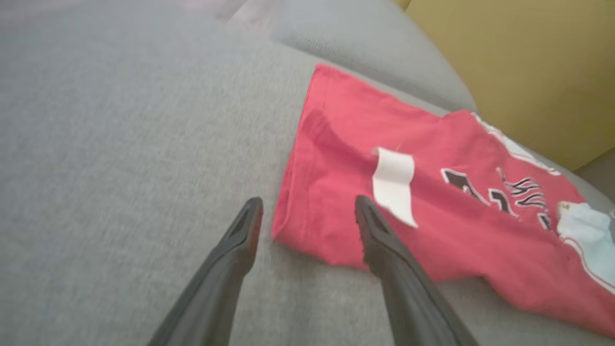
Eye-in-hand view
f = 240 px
Which is the closer of the two, the spot at x=211, y=42 or the spot at x=232, y=179? -> The spot at x=232, y=179
How far back from the lens is the spot at x=296, y=226? Give it in centimetres. -> Around 13.0 cm
What's the range from the camera to the spot at x=449, y=67? Give it in centimetres. -> Around 68.4 cm
Determine whether the spot at x=474, y=221 or the spot at x=544, y=105 is closer to the camera. -> The spot at x=474, y=221
Where along the depth axis is the spot at x=345, y=37, counting from the camera? Give it in centimetres. -> Around 50.2 cm
What is the Euclidean distance between the spot at x=232, y=179 and the spot at x=345, y=37? Give it in centimetres. -> Around 49.1 cm
